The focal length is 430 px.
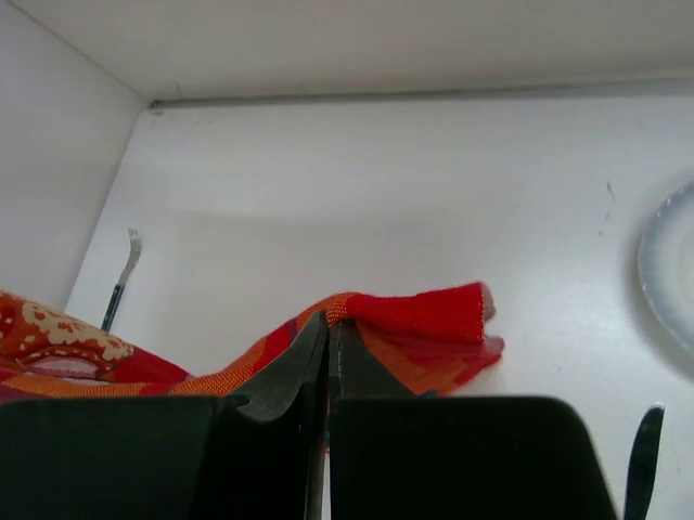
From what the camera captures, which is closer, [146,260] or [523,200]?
[523,200]

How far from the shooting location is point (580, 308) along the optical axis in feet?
1.444

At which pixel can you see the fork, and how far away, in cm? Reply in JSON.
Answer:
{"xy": [121, 280], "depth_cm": 72.7}

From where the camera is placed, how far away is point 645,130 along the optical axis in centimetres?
46.5

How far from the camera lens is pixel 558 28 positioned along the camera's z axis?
0.457m

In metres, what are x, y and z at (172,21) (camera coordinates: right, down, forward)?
(-0.249, -0.342, 0.599)

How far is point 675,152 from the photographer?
1.469 feet

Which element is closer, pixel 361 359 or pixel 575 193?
pixel 361 359

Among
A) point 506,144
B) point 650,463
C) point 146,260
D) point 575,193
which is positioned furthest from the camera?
point 146,260

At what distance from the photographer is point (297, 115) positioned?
0.678m

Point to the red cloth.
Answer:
(416, 320)

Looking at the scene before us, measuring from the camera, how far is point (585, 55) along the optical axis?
1.585 ft

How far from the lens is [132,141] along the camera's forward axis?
32.95 inches

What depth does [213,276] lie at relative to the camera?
65.1 centimetres

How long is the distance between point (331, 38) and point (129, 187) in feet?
1.578

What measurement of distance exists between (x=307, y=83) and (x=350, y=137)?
125 millimetres

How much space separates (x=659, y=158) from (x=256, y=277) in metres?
0.510

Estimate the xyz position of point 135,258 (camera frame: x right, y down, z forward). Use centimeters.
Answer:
(-36.8, -0.8, 73.2)

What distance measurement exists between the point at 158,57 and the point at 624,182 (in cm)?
70.1
